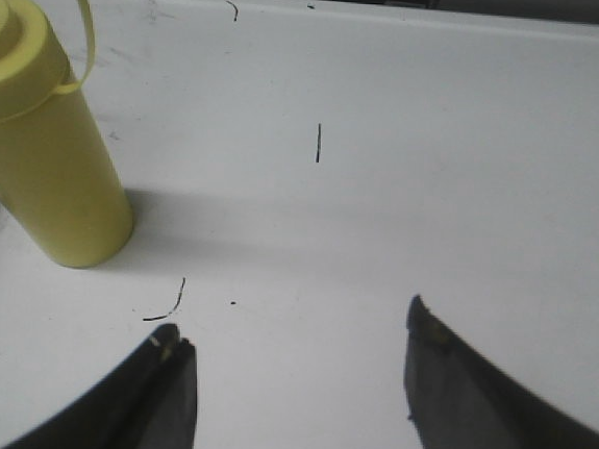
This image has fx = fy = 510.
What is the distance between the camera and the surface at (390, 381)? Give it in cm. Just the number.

31.4

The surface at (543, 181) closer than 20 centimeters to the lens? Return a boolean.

false

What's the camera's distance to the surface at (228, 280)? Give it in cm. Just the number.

33.8

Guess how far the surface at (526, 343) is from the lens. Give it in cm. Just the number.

33.2

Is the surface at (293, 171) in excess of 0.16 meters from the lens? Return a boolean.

true

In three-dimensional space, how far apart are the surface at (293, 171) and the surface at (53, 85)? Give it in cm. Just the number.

19.6

